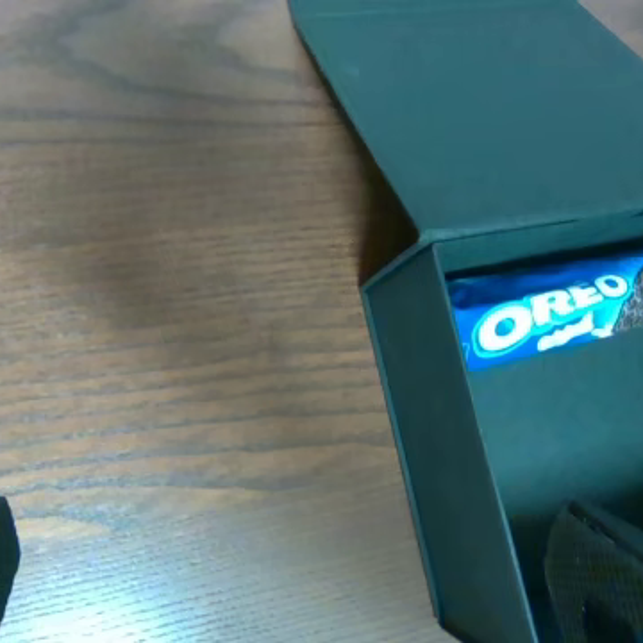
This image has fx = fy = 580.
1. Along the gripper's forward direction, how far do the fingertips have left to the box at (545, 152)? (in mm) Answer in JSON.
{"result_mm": 225}
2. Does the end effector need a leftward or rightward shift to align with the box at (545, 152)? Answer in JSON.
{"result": "right"}
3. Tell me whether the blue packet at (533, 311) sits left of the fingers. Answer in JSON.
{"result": false}
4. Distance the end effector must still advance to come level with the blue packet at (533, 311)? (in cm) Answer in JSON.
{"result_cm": 19.0}
